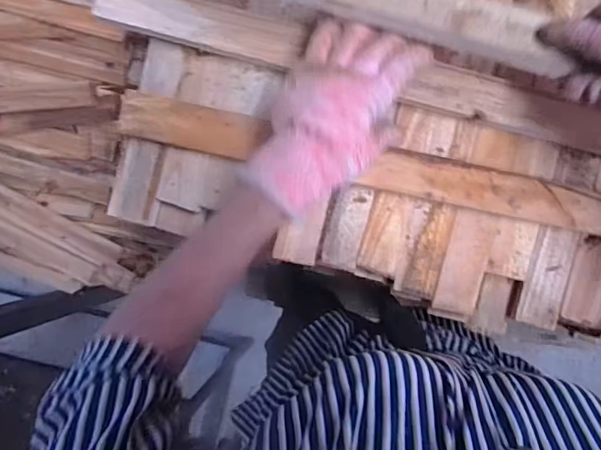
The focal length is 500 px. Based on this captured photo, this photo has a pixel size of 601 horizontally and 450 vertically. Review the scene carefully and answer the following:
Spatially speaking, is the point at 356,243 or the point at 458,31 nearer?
the point at 458,31

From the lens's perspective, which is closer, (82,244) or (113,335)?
(113,335)

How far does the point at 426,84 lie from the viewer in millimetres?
460

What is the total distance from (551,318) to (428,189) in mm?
179

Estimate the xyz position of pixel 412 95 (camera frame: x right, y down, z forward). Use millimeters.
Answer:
(109, -124, 465)

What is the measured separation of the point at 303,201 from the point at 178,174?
7.38 inches

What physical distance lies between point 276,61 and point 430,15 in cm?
15.6

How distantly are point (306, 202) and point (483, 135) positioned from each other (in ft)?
0.70

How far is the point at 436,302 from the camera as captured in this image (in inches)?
18.97

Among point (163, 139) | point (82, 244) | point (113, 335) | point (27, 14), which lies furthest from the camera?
point (82, 244)

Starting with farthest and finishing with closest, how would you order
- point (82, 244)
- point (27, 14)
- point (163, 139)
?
point (82, 244) > point (27, 14) > point (163, 139)

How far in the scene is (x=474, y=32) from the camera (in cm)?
38.2

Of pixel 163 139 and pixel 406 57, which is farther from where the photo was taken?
pixel 163 139

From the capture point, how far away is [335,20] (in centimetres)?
42.5

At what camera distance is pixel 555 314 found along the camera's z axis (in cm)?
46.7

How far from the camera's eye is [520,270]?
18.40 inches

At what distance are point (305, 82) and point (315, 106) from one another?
28 millimetres

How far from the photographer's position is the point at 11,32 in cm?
95.4

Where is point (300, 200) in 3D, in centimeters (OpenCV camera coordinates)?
(0.3, -1.9, 37.7)

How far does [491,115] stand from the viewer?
45.5 cm

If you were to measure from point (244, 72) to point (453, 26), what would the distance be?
0.22m

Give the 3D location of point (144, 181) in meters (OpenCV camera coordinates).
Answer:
(-0.150, -0.043, 0.525)

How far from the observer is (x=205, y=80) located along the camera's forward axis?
51.5 centimetres
